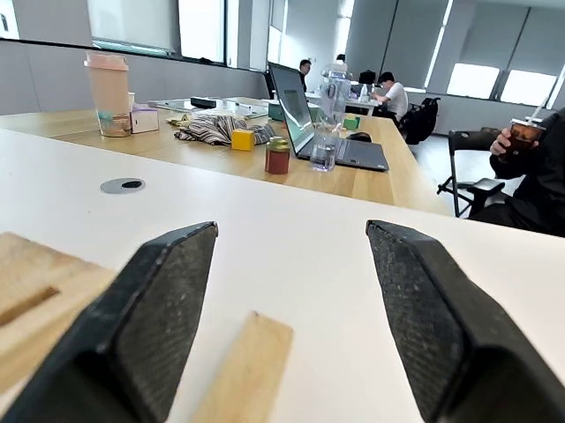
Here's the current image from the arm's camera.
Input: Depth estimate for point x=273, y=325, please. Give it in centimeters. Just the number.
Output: 18.0
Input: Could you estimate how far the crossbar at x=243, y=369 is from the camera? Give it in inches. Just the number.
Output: 5.7
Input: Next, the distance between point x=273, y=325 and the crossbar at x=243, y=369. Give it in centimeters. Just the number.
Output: 3.9
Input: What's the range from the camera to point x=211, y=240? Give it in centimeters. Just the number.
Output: 9.6
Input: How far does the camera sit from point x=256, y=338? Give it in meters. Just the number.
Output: 0.166
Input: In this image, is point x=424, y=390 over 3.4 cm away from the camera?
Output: Yes
